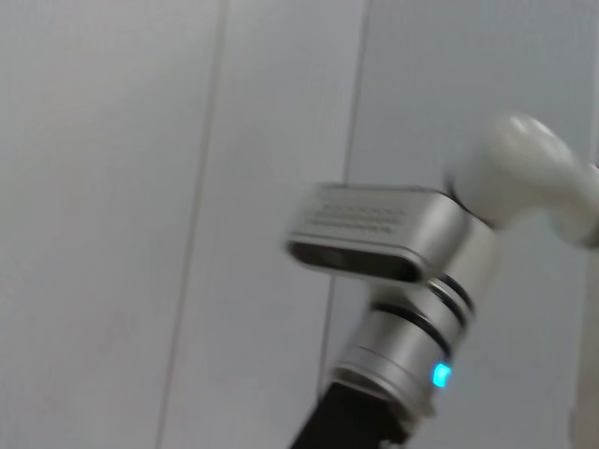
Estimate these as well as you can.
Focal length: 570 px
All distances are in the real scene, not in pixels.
- dist the point at [77, 73] to the point at [168, 247]: 20.2cm
- the point at [526, 41] depth (from camera): 92.7cm
- the point at [442, 59] to the point at [526, 41] straight line: 13.2cm
- the point at [102, 146] to the point at [14, 381] dist: 21.8cm
- depth of the point at [14, 381]: 48.6cm
- front-most of the point at [77, 73], the point at [442, 59]: the point at [77, 73]
